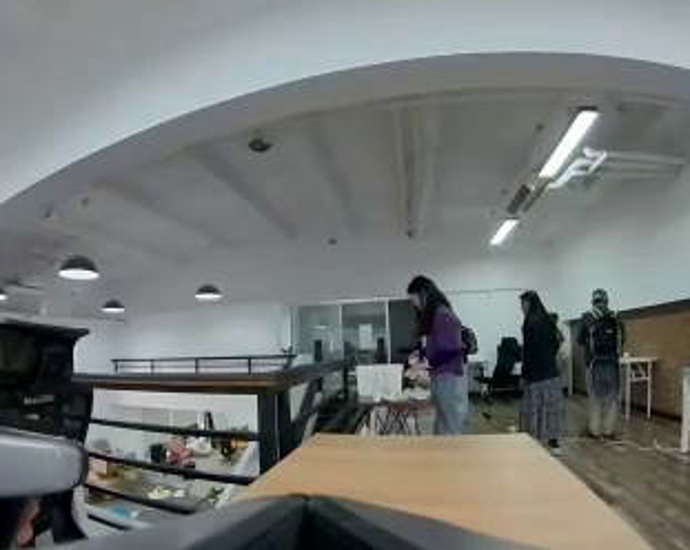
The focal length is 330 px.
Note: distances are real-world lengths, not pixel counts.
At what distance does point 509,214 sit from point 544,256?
185.0 cm

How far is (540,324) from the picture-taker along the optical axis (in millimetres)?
2823

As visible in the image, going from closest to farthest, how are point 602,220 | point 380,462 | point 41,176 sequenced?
1. point 380,462
2. point 41,176
3. point 602,220

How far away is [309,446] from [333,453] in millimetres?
111

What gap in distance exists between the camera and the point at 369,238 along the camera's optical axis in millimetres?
5947

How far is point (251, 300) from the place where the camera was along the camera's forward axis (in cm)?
566.9

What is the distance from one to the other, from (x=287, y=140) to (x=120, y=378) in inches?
127.72

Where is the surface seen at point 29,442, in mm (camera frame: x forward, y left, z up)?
(97, 137, -68)

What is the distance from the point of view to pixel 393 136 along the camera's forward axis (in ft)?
12.471

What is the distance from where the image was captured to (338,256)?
5882mm

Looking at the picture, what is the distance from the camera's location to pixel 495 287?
565.3cm

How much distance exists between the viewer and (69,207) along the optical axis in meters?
3.786

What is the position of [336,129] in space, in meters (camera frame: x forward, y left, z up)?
(3.652, 0.081, 1.613)

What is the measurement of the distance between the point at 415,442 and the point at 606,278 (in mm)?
4712

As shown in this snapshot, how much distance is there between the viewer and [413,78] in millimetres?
1258

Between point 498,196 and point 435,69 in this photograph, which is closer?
point 435,69

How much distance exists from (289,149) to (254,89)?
9.113 ft

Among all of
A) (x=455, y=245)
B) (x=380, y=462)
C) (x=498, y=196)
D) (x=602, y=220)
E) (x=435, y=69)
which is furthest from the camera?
(x=455, y=245)

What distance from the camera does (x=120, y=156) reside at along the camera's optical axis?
1491mm

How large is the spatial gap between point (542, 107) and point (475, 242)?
9.827ft

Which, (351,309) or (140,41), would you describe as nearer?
(140,41)

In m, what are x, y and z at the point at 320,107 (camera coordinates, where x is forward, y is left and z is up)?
(1.399, 0.095, 0.723)

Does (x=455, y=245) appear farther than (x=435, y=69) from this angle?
Yes
